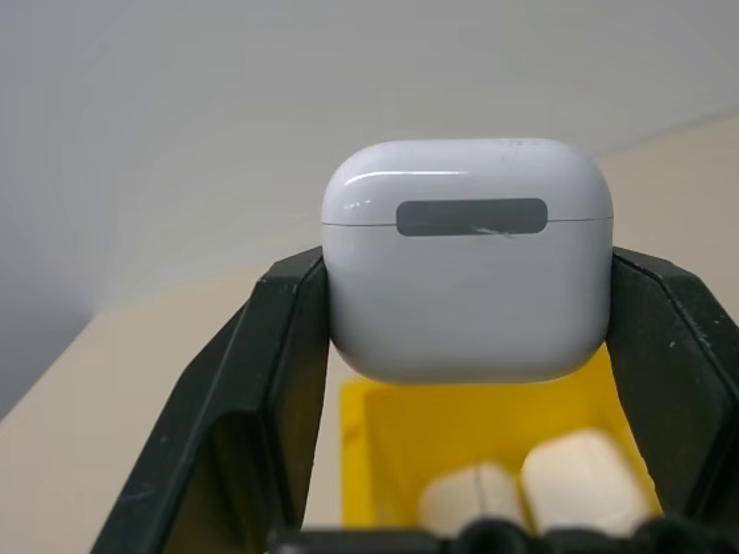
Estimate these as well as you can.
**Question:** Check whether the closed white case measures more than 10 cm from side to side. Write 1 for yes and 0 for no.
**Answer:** 0

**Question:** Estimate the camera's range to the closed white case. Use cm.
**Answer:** 8.6 cm.

